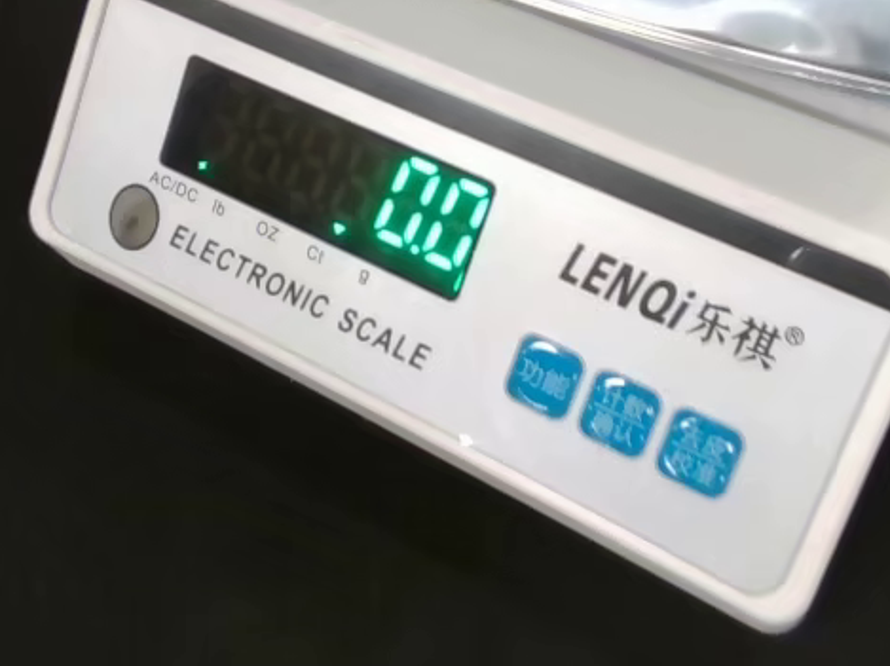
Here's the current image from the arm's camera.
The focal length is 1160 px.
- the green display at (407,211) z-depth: 0.24 m
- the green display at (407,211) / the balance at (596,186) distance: 0.04 m
